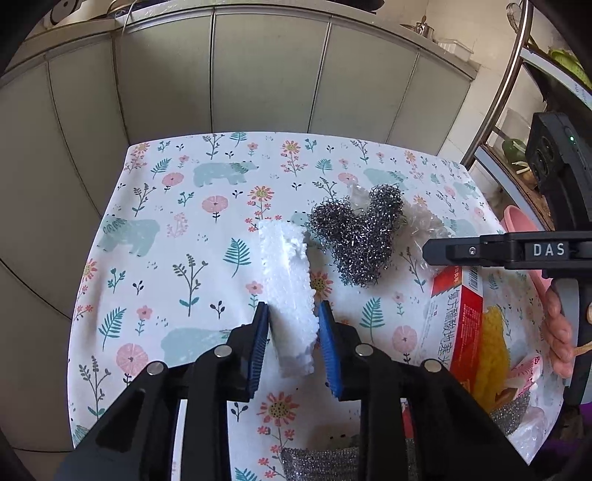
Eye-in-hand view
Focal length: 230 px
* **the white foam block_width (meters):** 0.03
